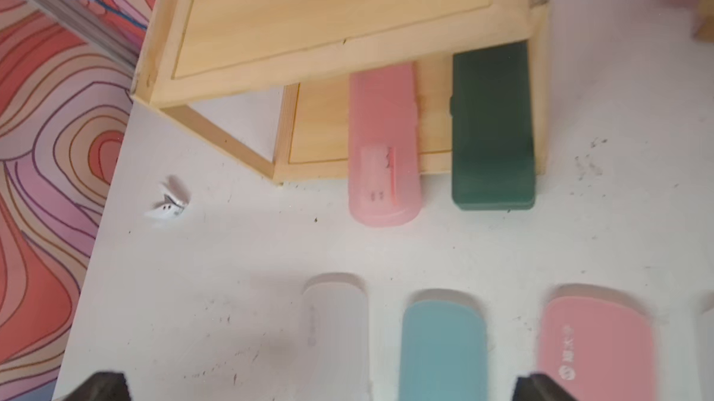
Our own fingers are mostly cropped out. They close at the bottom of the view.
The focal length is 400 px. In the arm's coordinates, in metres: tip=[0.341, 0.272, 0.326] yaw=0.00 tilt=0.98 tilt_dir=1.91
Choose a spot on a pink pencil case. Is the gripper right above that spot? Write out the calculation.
Pink pencil case: pixel (382, 141)
Spot straight below the gripper: (483, 377)
Error right in the picture: about -0.067 m
Error up in the picture: about 0.215 m
Picture right, in the arm's axes = (cos(yaw), sin(yaw)) = (cos(0.00), sin(0.00)) = (1.000, 0.000)
Picture up, in the arm's axes = (-sin(yaw), cos(yaw)) = (0.000, 1.000)
Move = error right * picture right + error up * picture up = -0.067 * (1.000, 0.000) + 0.215 * (0.000, 1.000) = (-0.067, 0.215) m
Goal = tip + move = (0.341, 0.272) + (-0.067, 0.215) = (0.274, 0.487) m
Length of the move = sqrt((-0.067)^2 + 0.215^2) = 0.225 m
Lined up (within 0.02 m)? 0.225 >= 0.02, so no
